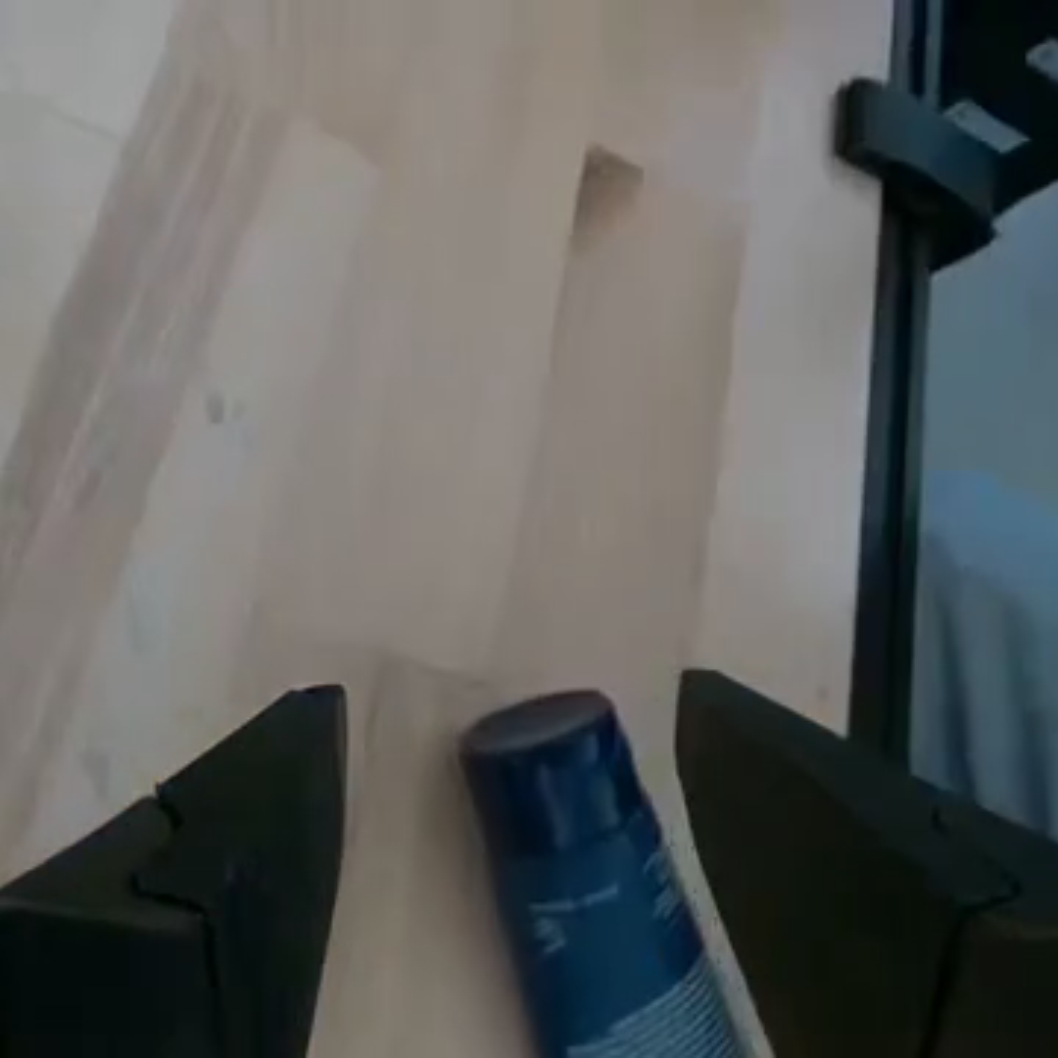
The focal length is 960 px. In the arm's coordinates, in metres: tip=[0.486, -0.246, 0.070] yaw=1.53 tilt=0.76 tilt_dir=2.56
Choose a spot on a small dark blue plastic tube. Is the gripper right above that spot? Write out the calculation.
Small dark blue plastic tube: at (580, 877)
Spot straight below the gripper: (317, 743)
Offset right in the image ~ 0.036 m
Offset up in the image ~ -0.022 m
Image right, in the arm's axes = (cos(yaw), sin(yaw)) = (cos(1.53), sin(1.53)) = (0.041, 0.999)
Image up, in the arm's axes = (-sin(yaw), cos(yaw)) = (-0.999, 0.041)
Move = offset right * image right + offset up * image up = 0.036 * (0.041, 0.999) + (-0.022) * (-0.999, 0.041) = (0.023, 0.035) m
Goal = tip + move = (0.486, -0.246) + (0.023, 0.035) = (0.509, -0.211) m
Length of the move = sqrt(0.023**2 + 0.035**2) = 0.042 m
Lined up (within 0.02 m)? 0.042 >= 0.02, so no
